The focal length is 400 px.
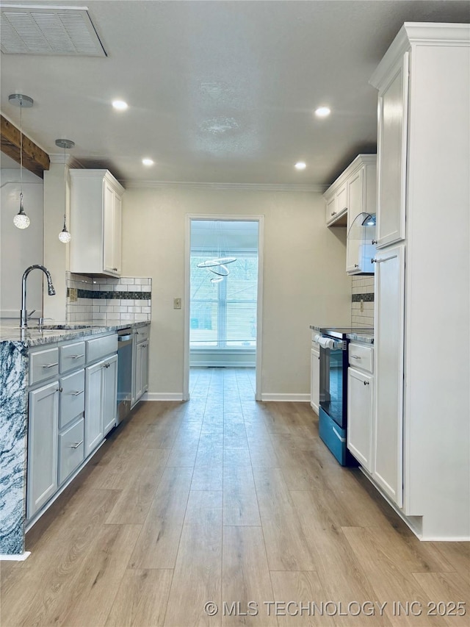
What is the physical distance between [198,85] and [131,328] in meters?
2.12

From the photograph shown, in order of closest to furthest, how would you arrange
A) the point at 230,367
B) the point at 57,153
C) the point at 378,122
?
the point at 378,122 → the point at 57,153 → the point at 230,367

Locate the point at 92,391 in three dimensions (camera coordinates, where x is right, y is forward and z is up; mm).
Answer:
(-929, 2633, -506)

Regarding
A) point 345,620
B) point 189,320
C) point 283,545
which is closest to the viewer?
point 345,620

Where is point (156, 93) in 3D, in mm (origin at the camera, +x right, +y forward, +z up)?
(-507, 2623, 1423)

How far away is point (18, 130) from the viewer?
3.17m

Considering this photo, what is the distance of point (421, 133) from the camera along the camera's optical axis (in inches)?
72.6

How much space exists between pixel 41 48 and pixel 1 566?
2.51m

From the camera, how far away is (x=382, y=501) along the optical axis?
7.40 feet

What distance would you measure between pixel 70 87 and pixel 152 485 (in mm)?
2529

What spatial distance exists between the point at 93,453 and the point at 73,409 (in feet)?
2.26

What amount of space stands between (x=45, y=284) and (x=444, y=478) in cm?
350

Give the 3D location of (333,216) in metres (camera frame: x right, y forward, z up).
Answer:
(1.02, 4.20, 1.01)

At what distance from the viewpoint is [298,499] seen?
2.27m

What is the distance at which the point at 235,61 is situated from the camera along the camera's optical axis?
227 cm

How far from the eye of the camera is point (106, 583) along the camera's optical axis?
1548 mm

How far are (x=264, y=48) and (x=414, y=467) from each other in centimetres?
224

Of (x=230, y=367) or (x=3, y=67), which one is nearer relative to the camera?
(x=3, y=67)

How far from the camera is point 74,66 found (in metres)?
2.34

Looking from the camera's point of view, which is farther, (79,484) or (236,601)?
(79,484)

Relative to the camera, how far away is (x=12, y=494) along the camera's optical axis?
67.1 inches

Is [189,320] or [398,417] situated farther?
[189,320]

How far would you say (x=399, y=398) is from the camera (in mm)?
1896
